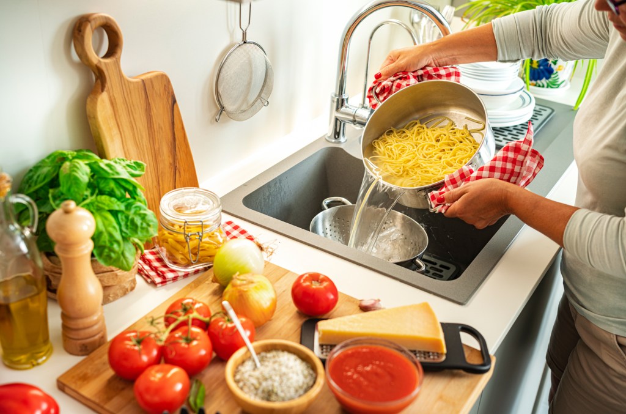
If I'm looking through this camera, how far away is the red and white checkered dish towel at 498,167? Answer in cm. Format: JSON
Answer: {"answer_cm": 143.6}
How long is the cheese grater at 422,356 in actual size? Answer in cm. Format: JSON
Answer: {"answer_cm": 25.3}
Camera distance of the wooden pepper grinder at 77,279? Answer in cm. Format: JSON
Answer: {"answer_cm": 115.1}
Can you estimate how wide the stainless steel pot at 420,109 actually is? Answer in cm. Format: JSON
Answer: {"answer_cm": 22.5}
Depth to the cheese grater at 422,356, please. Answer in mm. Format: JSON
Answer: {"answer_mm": 1223}
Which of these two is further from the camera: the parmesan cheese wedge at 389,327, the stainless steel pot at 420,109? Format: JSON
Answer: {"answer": "stainless steel pot"}
